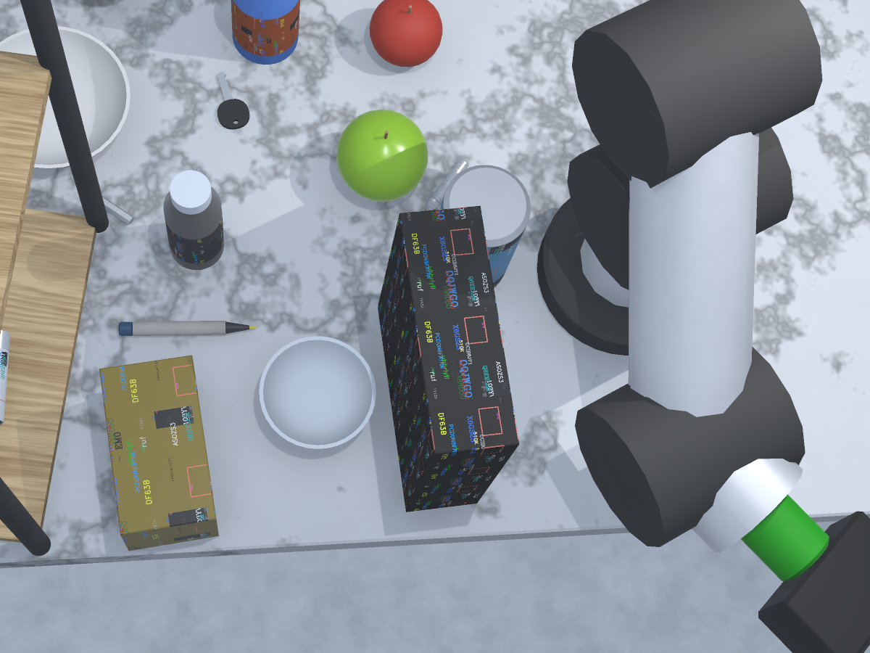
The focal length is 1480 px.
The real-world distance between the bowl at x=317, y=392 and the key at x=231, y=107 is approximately 25.6 centimeters.
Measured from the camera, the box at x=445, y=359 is 97.5 centimeters away.
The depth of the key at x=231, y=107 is 123.1 centimeters.
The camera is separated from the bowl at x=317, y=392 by 116.3 centimeters.
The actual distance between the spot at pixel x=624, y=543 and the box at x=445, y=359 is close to 120.4 centimeters.
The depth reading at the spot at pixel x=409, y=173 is 117.4 centimeters.
